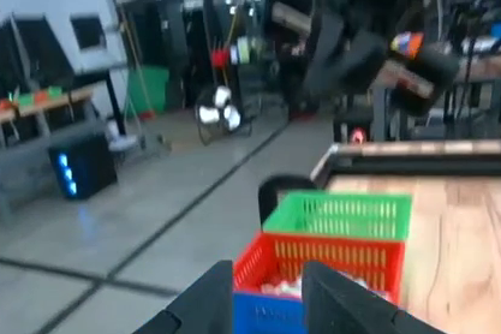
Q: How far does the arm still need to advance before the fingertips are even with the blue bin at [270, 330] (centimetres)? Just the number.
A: 19.3
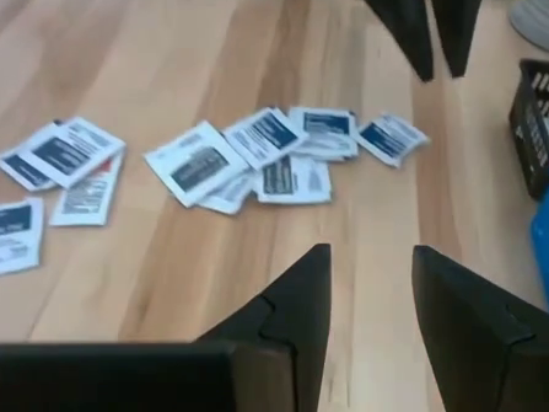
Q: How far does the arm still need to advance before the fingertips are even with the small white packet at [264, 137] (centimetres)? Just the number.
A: 20.6
